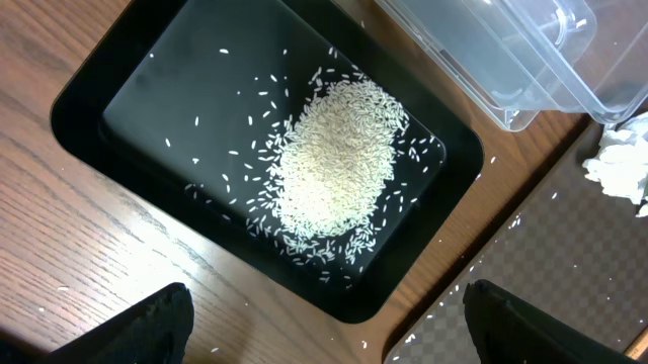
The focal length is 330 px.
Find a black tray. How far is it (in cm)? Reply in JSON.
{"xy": [156, 79], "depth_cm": 24.4}
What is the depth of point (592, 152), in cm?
32.8
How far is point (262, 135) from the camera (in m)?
0.27
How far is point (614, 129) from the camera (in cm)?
31.8
